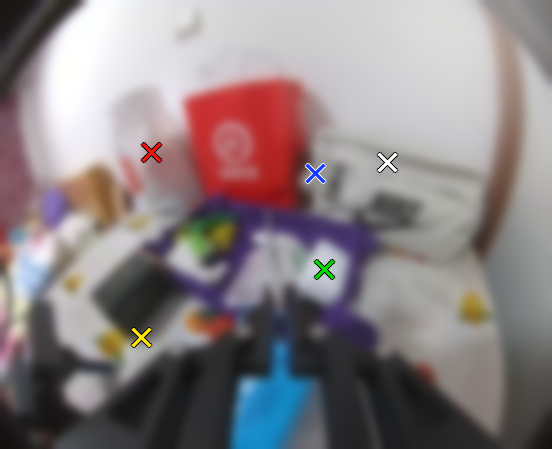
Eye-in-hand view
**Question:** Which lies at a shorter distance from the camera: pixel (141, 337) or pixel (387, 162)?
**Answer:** pixel (141, 337)

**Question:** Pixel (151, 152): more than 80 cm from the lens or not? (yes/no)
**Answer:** no

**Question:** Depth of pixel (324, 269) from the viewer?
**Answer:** 25.4 cm

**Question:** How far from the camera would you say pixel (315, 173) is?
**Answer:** 38.0 cm

